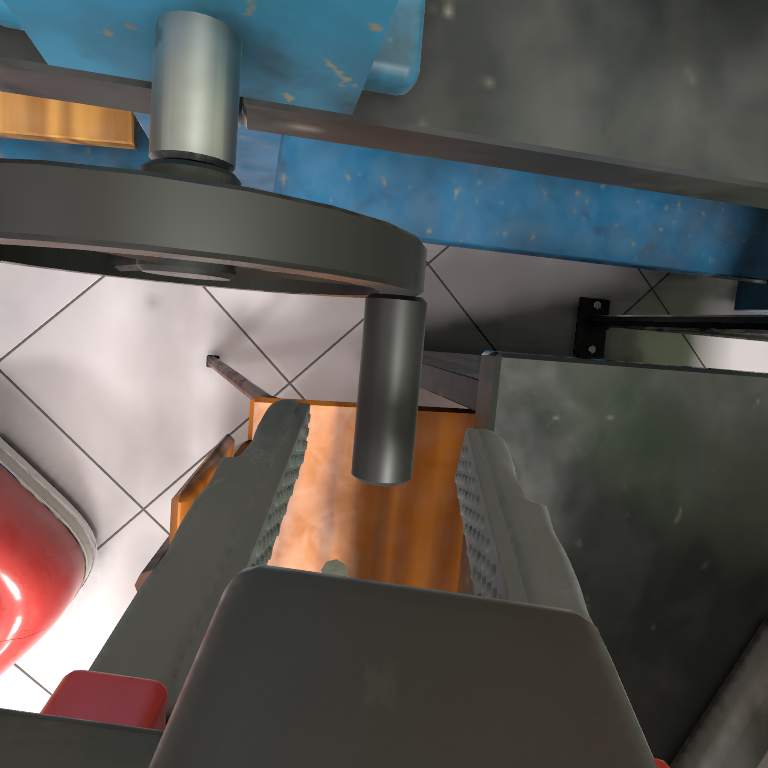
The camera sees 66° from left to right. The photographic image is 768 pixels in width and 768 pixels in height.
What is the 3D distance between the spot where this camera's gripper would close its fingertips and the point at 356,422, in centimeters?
2.3

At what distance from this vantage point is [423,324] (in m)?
0.184

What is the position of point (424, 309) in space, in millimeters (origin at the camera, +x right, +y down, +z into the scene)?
(13, -23, 183)

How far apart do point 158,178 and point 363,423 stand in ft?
0.326

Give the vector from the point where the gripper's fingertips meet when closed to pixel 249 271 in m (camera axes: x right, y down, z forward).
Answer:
(-0.040, -0.050, 0.007)

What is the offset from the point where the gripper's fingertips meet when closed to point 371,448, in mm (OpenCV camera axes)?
(-4, 4, 15)

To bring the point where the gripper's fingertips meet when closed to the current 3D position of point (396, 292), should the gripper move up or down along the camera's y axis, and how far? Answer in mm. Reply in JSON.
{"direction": "up", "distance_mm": 43}

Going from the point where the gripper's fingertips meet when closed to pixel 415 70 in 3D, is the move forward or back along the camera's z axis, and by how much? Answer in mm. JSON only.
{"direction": "forward", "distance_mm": 49}

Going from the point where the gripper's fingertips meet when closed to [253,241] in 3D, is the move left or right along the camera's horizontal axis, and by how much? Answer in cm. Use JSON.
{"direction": "left", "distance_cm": 2.5}

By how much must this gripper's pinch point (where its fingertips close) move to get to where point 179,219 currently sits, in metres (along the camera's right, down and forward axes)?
(-0.037, -0.046, -0.061)

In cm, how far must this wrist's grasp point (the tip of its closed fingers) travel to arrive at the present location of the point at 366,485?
52.9

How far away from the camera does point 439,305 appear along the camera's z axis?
1143 mm

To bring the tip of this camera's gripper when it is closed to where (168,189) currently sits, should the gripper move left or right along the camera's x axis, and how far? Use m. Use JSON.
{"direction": "left", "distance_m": 0.039}

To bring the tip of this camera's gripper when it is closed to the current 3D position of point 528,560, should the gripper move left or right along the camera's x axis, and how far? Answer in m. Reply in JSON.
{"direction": "right", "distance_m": 0.027}

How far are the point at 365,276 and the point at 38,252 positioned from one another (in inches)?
4.93

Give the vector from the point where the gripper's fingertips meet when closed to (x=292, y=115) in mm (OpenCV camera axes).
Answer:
(-36, -123, 65)

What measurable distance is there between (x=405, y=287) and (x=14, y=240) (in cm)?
8.4

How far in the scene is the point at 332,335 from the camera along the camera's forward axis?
1.106m

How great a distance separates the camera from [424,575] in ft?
2.346

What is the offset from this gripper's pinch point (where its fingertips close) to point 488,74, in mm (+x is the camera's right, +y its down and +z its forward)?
(43, -144, 73)
